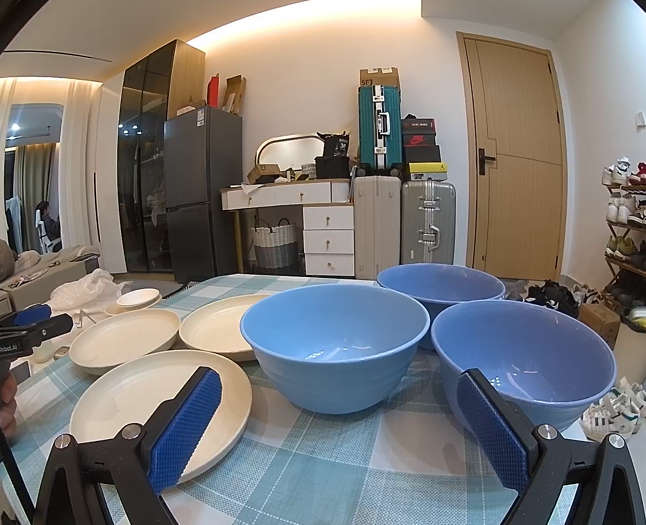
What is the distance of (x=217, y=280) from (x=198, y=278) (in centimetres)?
168.2

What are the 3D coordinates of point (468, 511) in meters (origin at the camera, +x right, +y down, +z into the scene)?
(0.094, 0.161, 0.115)

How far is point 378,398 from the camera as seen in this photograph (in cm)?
20.7

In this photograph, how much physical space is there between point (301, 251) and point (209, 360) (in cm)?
188.1

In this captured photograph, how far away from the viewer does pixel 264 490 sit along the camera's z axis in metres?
0.150

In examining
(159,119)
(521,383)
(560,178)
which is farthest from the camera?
(159,119)

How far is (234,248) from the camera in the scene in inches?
91.15

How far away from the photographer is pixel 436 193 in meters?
1.620

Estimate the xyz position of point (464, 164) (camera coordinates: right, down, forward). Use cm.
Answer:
(107.9, -79.3, 195.4)

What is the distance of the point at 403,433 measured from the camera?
202mm

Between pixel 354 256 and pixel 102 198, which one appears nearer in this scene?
pixel 354 256

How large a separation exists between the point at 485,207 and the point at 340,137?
4.071ft

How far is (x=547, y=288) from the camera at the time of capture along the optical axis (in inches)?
56.23

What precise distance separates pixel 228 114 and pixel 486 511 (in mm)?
2587

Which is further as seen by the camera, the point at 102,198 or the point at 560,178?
the point at 102,198

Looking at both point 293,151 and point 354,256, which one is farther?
point 293,151

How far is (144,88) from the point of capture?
1994mm

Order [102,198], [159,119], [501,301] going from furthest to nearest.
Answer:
[102,198], [159,119], [501,301]

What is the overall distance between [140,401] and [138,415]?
21mm

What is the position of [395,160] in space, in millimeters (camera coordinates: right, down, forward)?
(458, -665, 1728)

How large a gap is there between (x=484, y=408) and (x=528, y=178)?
249.2 centimetres

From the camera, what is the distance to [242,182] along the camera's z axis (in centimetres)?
241.2

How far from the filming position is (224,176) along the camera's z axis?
215.2 centimetres
